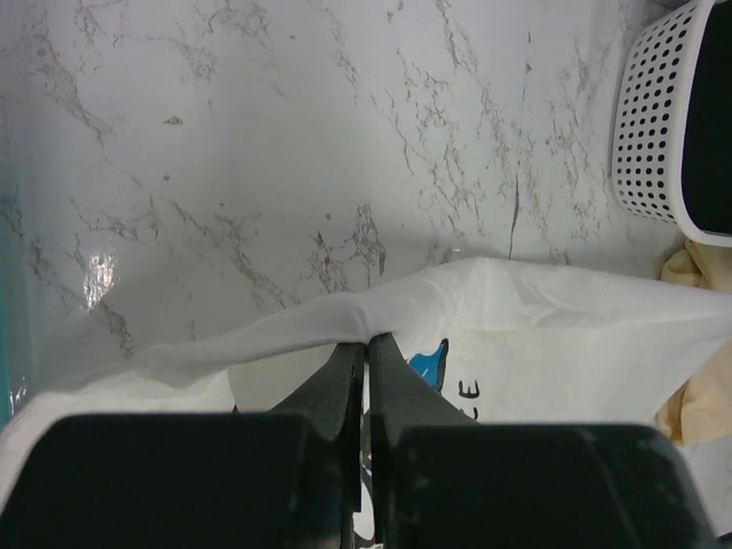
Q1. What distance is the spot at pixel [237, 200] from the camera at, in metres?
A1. 0.323 metres.

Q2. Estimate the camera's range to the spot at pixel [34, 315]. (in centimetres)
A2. 28.5 centimetres.

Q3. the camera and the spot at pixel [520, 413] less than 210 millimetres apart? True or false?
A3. False.

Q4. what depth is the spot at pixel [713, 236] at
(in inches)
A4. 16.2 inches.

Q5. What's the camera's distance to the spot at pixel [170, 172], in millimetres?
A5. 303 millimetres.

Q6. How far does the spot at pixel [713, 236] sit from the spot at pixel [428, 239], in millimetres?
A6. 269 millimetres.

